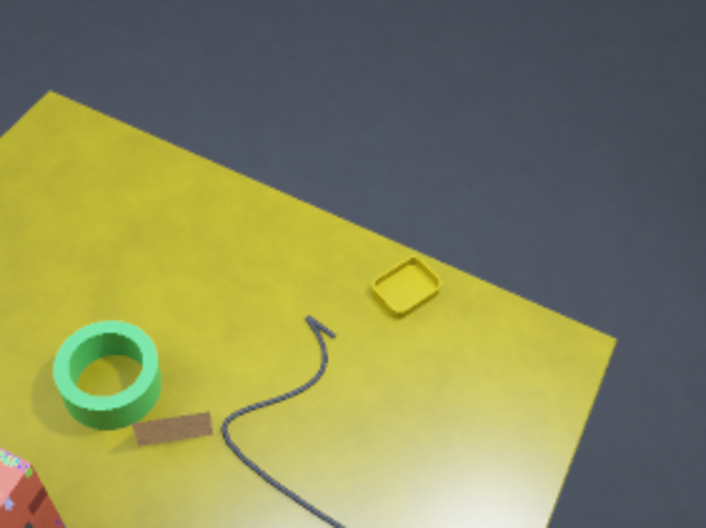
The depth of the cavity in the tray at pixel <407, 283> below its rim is 15 millimetres.
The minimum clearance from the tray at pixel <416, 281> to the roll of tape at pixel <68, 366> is 260 millimetres.
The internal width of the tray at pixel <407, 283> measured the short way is 51 millimetres.
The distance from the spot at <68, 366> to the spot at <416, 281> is 410 millimetres.
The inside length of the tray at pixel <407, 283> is 70 millimetres.
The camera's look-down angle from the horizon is 54°.
